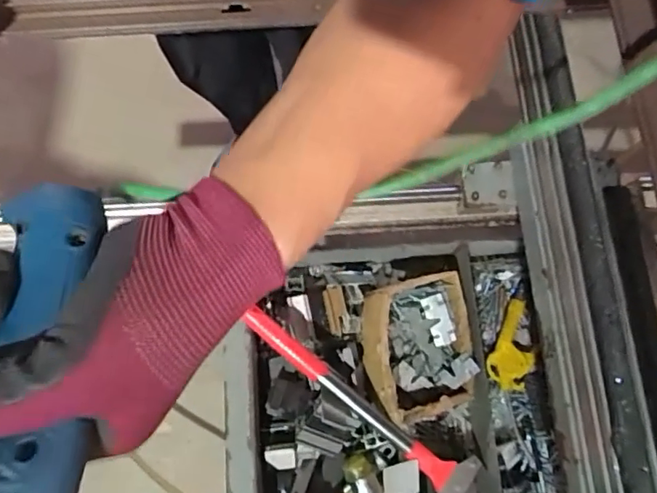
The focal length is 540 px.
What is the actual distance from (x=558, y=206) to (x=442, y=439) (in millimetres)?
413

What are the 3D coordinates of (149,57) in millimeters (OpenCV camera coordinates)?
(-458, -484, 1392)

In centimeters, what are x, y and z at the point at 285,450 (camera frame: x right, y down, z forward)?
(-5.5, 26.3, 70.2)

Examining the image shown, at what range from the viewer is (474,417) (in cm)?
76.3

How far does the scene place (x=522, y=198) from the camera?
58.3 cm

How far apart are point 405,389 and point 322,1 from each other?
0.49m

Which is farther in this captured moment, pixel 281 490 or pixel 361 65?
pixel 281 490

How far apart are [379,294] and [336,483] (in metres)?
0.25

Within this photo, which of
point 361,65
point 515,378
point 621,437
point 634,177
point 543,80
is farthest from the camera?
point 515,378

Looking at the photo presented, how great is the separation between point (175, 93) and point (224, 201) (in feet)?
4.14

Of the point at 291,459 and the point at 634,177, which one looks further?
the point at 291,459

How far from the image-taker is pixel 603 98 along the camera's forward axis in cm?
28.8

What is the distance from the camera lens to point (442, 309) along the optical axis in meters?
0.74

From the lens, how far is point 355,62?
27.5cm

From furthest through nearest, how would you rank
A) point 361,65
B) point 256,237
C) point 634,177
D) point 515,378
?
point 515,378 → point 634,177 → point 361,65 → point 256,237

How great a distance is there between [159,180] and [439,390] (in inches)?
35.43

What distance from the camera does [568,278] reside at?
1.617 ft

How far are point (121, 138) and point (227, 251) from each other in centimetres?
121.7

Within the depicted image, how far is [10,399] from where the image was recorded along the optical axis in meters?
0.20

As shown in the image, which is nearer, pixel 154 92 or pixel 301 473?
pixel 301 473

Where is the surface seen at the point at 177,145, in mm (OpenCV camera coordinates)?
(-386, -259, 1395)

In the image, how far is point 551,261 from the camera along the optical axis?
1.719 feet

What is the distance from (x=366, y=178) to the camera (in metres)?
0.29
